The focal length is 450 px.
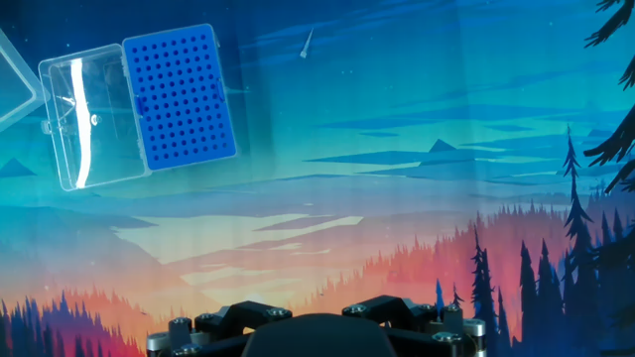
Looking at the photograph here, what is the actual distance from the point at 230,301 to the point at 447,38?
341 millimetres

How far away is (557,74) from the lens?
45.1cm

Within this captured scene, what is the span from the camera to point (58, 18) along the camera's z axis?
44.1 cm

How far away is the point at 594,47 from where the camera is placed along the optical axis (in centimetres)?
45.2

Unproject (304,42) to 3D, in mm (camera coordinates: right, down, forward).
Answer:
(-17, -142, 446)

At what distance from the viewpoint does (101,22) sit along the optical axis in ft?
1.450

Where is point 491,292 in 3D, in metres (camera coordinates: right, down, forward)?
(0.171, 0.107, 0.451)

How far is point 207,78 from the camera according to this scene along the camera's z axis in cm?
40.9

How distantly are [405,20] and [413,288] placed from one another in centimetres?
26.8

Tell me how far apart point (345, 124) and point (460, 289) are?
0.661ft

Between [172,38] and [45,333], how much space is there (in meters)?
0.315

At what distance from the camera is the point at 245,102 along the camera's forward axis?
17.53 inches

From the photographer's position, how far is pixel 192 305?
1.464ft

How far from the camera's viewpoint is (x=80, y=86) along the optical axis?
439 millimetres

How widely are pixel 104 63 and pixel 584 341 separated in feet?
1.811

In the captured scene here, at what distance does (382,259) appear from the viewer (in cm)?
45.0

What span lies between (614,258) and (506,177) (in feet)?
0.453

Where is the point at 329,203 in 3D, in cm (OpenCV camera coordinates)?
(0.9, 1.9, 44.8)
